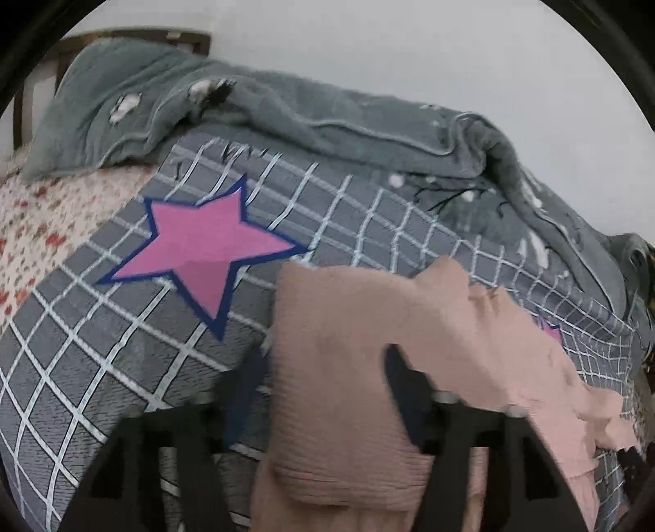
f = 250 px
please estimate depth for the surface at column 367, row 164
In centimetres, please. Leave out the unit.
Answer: 30.5
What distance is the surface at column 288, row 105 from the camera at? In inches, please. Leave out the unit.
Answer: 11.2
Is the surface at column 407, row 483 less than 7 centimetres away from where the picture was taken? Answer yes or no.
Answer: no
